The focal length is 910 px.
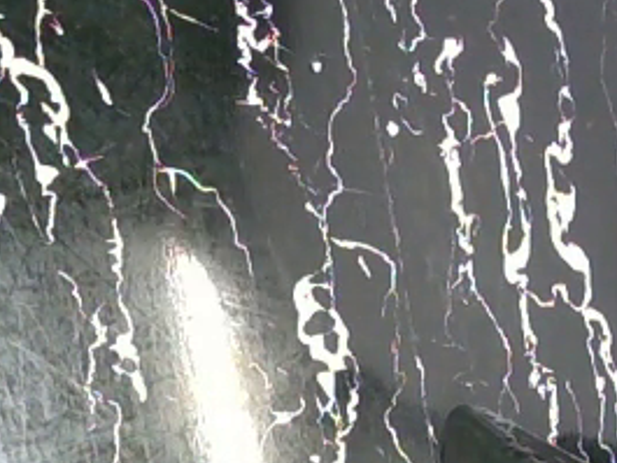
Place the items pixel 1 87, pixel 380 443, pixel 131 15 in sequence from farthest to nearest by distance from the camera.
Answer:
1. pixel 380 443
2. pixel 131 15
3. pixel 1 87

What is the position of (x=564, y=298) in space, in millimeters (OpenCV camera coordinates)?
(132, 36, 491)

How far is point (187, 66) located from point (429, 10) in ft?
0.453

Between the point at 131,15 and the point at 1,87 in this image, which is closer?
the point at 1,87

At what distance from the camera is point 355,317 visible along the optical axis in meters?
0.404

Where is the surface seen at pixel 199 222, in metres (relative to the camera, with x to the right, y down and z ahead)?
(-0.044, -0.003, 0.357)

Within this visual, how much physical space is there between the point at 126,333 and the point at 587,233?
0.912 ft

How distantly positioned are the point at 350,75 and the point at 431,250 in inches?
3.54

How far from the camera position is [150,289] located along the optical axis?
0.342 metres

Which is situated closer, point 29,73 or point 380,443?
point 29,73

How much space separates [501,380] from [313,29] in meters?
0.195

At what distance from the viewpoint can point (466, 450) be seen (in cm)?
14.0

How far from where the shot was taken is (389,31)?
0.427 m

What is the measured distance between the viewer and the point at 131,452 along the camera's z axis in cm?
33.2

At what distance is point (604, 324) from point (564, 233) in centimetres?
5.8

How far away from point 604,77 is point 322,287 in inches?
8.90

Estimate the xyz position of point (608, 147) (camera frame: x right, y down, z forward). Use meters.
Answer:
(0.161, -0.044, 0.521)

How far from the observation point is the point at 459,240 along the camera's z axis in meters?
0.446

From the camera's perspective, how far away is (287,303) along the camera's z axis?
381 millimetres

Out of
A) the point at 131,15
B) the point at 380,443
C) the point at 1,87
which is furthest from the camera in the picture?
the point at 380,443

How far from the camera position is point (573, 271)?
498 mm

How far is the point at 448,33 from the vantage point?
1.476 feet
